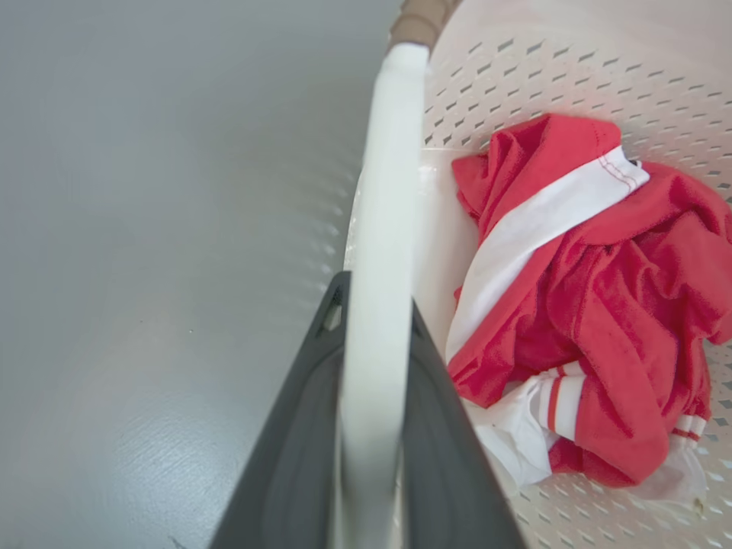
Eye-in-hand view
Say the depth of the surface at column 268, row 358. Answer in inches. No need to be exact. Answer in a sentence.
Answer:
Along the camera's viewing axis, the surface at column 268, row 358 is 9 inches out.
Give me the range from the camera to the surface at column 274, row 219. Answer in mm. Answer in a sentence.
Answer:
The range from the camera to the surface at column 274, row 219 is 216 millimeters.
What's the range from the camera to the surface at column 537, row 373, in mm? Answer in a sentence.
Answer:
The surface at column 537, row 373 sits 184 millimeters from the camera.
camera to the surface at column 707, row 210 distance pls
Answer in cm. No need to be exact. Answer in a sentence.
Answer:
In camera coordinates, the surface at column 707, row 210 has a depth of 18 centimeters.
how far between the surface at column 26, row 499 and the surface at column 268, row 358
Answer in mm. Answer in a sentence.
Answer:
The Euclidean distance from the surface at column 26, row 499 to the surface at column 268, row 358 measures 146 millimeters.
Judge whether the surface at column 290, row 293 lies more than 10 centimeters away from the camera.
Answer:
yes
